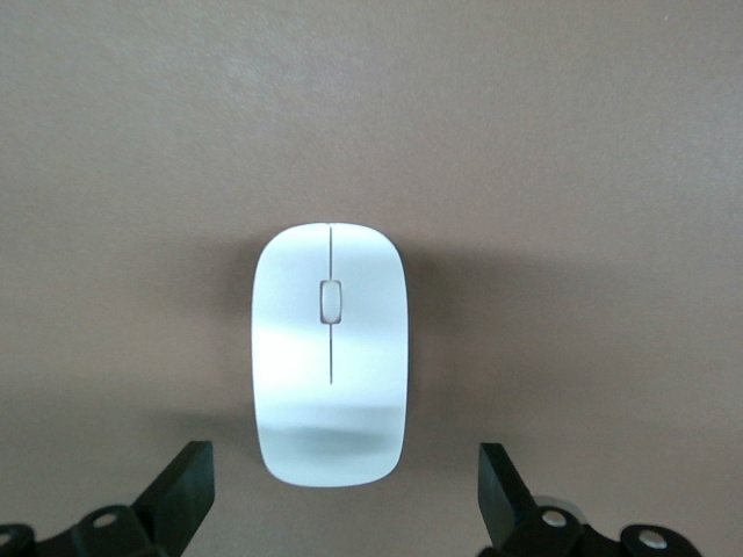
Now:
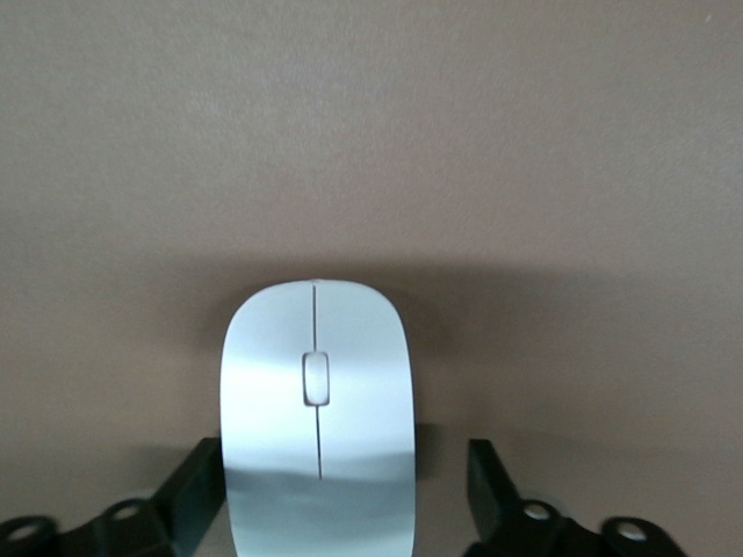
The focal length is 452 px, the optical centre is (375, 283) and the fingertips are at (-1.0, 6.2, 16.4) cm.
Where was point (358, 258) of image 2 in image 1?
[367, 208]
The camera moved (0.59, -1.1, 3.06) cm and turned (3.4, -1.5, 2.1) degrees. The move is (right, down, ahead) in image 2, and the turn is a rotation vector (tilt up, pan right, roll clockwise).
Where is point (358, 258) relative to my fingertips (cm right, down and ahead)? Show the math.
Match in image 1: (367, 208)
Lens distortion: small
Without the rotation = (367, 208) rotated by (-3.4, 1.5, -2.1) degrees = (377, 235)
Shift in y = 235 - 258 = -23 px
Pixels from centre = 235 - 283 = -48 px
Depth = (focal length * move down - pixels from centre * move ahead) / shift = (452 * (-1.1) - (-48) * 3.06) / (-23) = (-497.2 - (-146.88)) / (-23) = -350.32 / (-23) = 15.2 cm
Right of the camera = (x - centre x) * depth / focal length = (358 - 375) * 15.2 / 452 = -0.6 cm
Down from the camera = (y - centre y) * depth / focal length = (258 - 283) * 15.2 / 452 = -0.8 cm
From the fingertips = (right, down, depth) - fingertips = (-0.6, -0.8, 15.2) - (-1.0, 6.2, 16.4) = (0.4, -7.0, -1.2) cm
Between the fingers? no
